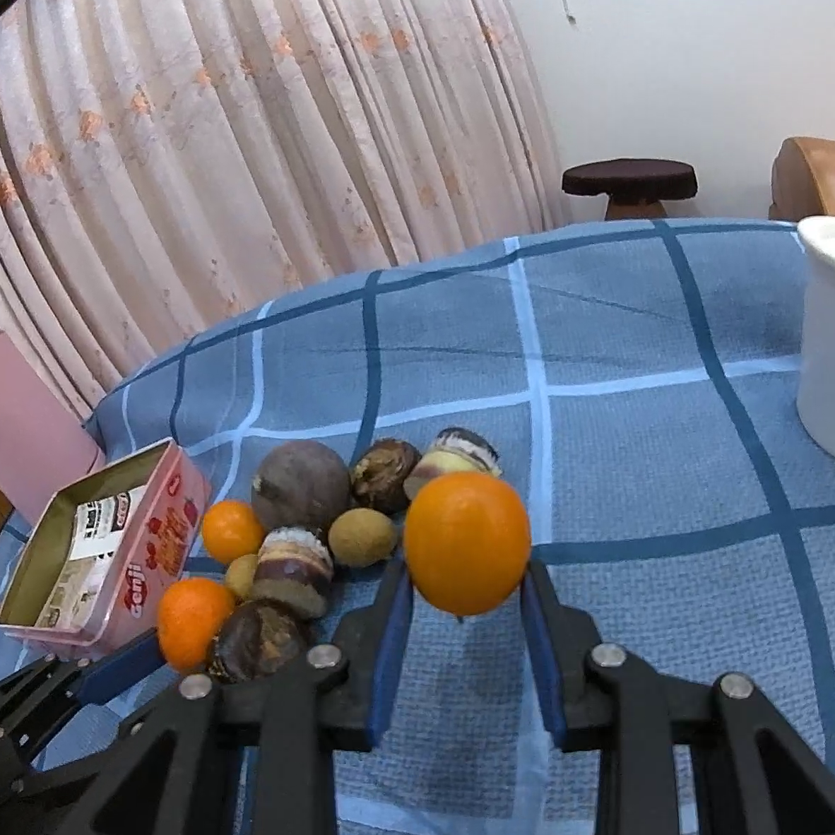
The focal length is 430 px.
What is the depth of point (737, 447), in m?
0.17
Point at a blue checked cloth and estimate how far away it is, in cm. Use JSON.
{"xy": [626, 359], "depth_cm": 23.1}
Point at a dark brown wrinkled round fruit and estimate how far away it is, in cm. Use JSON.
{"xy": [261, 637], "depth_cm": 14.4}
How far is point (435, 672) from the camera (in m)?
0.14
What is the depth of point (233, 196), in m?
0.91
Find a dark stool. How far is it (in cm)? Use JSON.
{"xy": [634, 184], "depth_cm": 141.1}
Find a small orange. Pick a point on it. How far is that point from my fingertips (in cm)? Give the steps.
Where the fingertips would meet: at (466, 585), depth ≈ 12.9 cm
Small orange: at (465, 525), depth ≈ 10.8 cm
Forward = object depth - fingertip depth = 10.8 - 12.9 = -2.1 cm
Right of the fingertips ≈ 0.0 cm
Down from the fingertips ≈ -2.1 cm
Distance = sqrt(forward^2 + right^2 + down^2) = sqrt((-2.1)^2 + 0.0^2 + (-2.1)^2) = 3.0 cm
